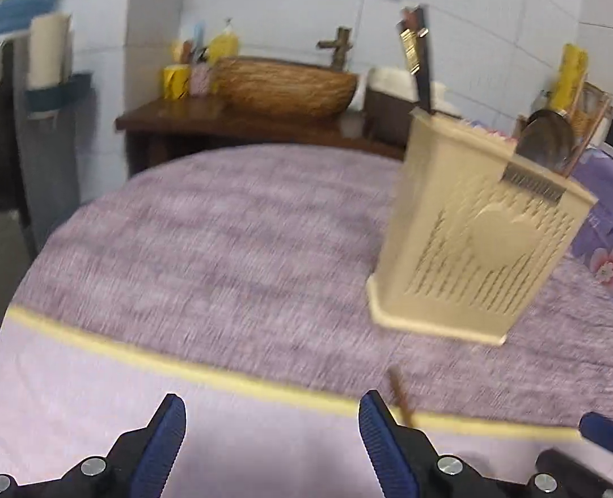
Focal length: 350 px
Question: How far from the camera would you say the point at (x=183, y=447) is? Measure in meters. Answer in JSON.
Answer: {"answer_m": 0.153}

Question: how far between the point at (x=233, y=180) and the point at (x=165, y=495)
Measure in meters. Answer in JSON.
Answer: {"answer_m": 0.372}

Question: camera to the point at (x=165, y=495) distance pls
Measure in meters. Answer in JSON.
Answer: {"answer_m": 0.128}

Question: Tell me the distance between the camera and the point at (x=515, y=344). Measure in meters. Answer in JSON.
Answer: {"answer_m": 0.276}

Question: As seen in the photo, which lies farther from the camera: the point at (x=42, y=174) or the point at (x=226, y=375)? Answer in JSON.
Answer: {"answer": "point at (x=42, y=174)"}

Question: Distance, the point at (x=515, y=344) to the point at (x=183, y=447)? Measure in meters. Answer in JSON.
Answer: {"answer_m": 0.292}

Question: Measured from the camera, is the point at (x=233, y=180) farther than the point at (x=330, y=436)? Answer in JSON.
Answer: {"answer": true}

